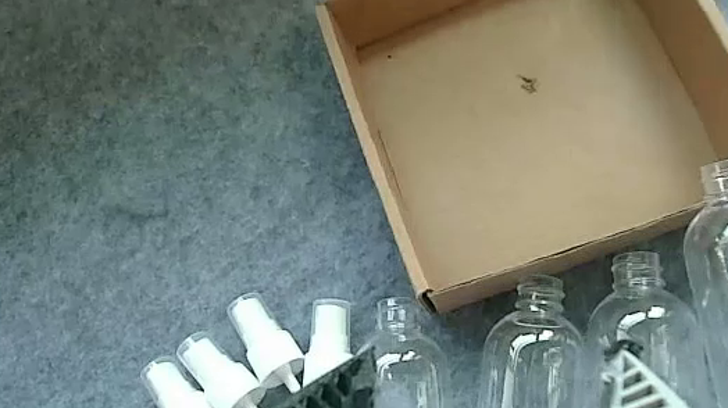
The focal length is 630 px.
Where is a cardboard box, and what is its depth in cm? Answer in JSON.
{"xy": [560, 154], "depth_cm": 29.1}
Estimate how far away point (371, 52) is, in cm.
32.5
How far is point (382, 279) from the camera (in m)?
0.29
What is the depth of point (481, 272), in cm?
28.4
